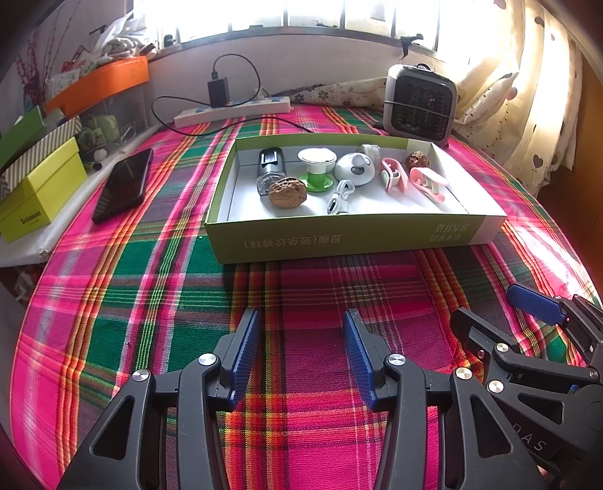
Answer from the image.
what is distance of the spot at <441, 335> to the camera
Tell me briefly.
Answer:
117 millimetres from the camera.
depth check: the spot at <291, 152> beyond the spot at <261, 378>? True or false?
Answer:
True
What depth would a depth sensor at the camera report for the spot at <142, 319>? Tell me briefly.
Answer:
Its depth is about 123 millimetres.
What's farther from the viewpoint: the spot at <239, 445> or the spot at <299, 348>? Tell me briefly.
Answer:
The spot at <299, 348> lies farther out.
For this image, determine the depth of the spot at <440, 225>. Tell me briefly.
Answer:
140 millimetres or so.
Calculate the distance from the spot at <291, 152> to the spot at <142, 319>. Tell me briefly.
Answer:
My estimate is 212 millimetres.
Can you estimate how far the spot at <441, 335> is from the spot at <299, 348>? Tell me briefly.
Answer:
Just about 86 millimetres.
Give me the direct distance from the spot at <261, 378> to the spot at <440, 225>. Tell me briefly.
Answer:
Estimated: 148 millimetres.
